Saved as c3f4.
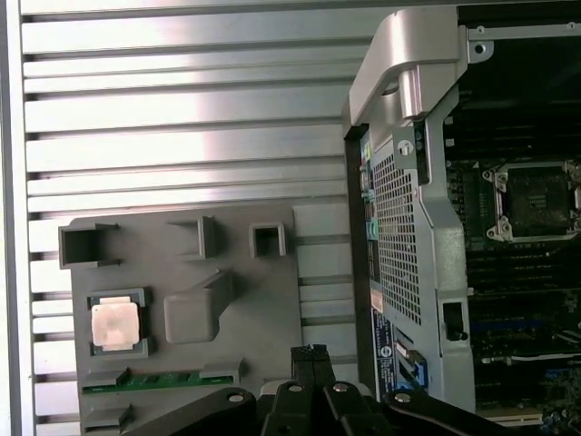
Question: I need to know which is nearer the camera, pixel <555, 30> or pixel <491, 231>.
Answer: Pixel <555, 30> is closest.

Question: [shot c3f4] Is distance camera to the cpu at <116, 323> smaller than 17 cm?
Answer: no

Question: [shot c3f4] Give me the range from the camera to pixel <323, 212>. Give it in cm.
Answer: Estimated at 35.8 cm.

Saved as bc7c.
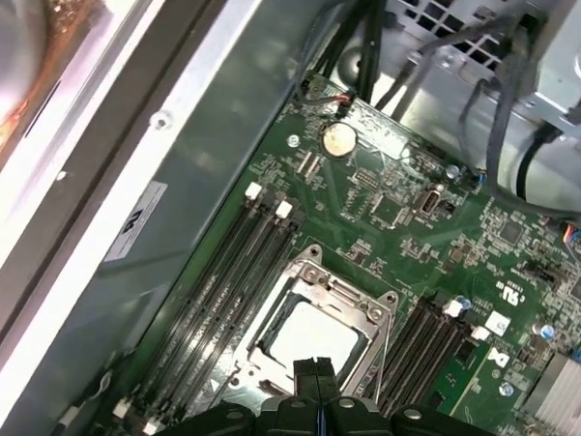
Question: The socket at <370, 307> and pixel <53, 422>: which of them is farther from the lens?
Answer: I'd go with the socket at <370, 307>.

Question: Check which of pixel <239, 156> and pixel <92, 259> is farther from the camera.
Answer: Pixel <239, 156>.

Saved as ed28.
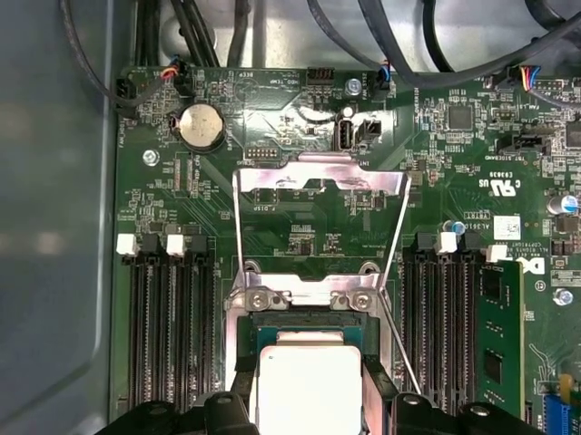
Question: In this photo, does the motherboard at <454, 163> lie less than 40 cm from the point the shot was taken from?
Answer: yes

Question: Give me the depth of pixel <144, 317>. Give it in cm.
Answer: Its depth is about 16.1 cm.

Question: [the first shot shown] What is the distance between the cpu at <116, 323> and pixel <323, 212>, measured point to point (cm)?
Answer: Estimated: 22.2 cm.

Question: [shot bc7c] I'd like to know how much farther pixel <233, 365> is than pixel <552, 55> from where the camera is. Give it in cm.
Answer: 7.5 cm, approximately.

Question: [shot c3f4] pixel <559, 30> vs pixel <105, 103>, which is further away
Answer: The more distant is pixel <105, 103>.

